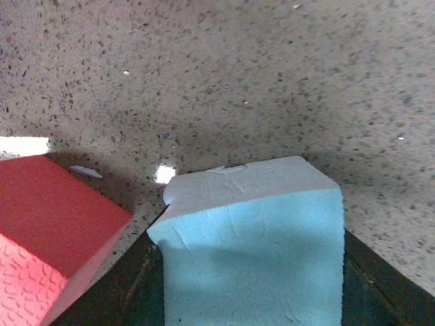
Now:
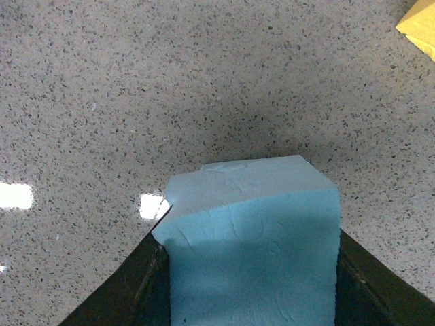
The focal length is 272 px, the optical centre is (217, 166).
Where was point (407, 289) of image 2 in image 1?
on the gripper
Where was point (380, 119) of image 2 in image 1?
out of view
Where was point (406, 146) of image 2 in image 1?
out of view
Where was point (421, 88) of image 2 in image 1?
out of view
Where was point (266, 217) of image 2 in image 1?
moved
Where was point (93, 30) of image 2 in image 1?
out of view
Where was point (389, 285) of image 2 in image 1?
on the gripper
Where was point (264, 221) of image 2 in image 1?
moved
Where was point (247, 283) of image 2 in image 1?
moved
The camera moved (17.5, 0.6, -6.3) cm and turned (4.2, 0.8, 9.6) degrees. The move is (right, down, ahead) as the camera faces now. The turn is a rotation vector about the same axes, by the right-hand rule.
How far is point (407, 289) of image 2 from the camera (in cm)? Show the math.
Match in image 1: it moves with the camera, so can't triangulate
Depth by eye ≈ 6.3 cm
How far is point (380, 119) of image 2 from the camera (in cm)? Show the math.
Match in image 1: out of view, so can't triangulate
Depth by eye ≈ 19.4 cm
